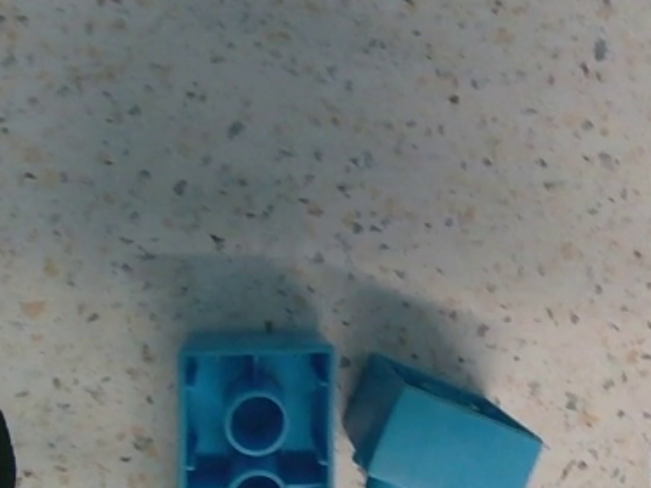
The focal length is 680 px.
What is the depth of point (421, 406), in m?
0.14
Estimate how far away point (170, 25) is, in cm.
16.0
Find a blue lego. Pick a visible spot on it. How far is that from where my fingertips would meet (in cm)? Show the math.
Where the fingertips would meet: pixel (333, 446), depth ≈ 9.3 cm
Blue lego: pixel (431, 441), depth ≈ 13.9 cm
Forward = object depth - fingertip depth = 13.9 - 9.3 = 4.6 cm
Right of the fingertips ≈ 2.1 cm
Down from the fingertips ≈ 1.6 cm
Total distance = √(forward² + right² + down²) = √(4.6² + 2.1² + 1.6²) = 5.3 cm
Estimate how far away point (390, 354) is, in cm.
16.4
